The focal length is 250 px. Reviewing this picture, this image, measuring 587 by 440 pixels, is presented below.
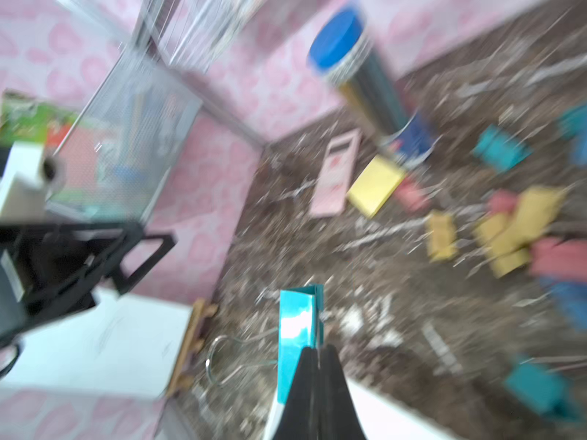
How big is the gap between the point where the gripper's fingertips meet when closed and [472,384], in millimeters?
225

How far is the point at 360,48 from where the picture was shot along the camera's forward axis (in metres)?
0.25

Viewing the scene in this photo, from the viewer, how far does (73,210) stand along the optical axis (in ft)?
1.66

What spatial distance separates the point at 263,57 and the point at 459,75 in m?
0.41

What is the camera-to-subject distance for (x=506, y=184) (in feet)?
0.85

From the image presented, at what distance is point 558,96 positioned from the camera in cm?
25.0

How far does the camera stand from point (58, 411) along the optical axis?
0.55 metres

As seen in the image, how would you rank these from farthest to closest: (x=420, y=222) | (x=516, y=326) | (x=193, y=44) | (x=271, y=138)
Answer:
1. (x=271, y=138)
2. (x=193, y=44)
3. (x=420, y=222)
4. (x=516, y=326)

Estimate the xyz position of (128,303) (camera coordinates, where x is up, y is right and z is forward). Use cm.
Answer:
(-16.5, -34.7, 55.3)

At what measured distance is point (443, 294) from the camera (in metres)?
0.27

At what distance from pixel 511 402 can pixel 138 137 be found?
2.346 feet

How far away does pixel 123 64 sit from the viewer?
0.56 m

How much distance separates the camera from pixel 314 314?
114mm

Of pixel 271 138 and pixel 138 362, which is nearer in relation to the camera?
pixel 138 362

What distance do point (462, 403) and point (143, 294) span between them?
68.2cm

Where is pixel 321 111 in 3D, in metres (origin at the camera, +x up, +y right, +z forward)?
(0.274, 0.078, 0.662)

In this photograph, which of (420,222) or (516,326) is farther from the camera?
(420,222)

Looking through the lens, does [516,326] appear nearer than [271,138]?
Yes

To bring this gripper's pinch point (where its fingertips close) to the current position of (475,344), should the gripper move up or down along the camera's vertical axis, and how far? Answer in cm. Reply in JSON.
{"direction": "down", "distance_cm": 6.4}

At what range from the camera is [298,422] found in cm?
6.1

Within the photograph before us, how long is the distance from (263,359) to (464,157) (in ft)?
1.44

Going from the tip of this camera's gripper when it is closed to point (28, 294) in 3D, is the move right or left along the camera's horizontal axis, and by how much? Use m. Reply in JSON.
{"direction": "left", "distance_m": 0.172}

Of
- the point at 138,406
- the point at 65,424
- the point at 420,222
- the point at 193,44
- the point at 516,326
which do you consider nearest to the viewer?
the point at 516,326

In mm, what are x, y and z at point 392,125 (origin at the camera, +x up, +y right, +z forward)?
(114, 129, 308)

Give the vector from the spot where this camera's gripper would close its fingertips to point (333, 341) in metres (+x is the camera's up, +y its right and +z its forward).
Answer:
(-0.113, 0.050, 0.258)

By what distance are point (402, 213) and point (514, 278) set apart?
0.15 meters

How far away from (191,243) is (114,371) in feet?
1.01
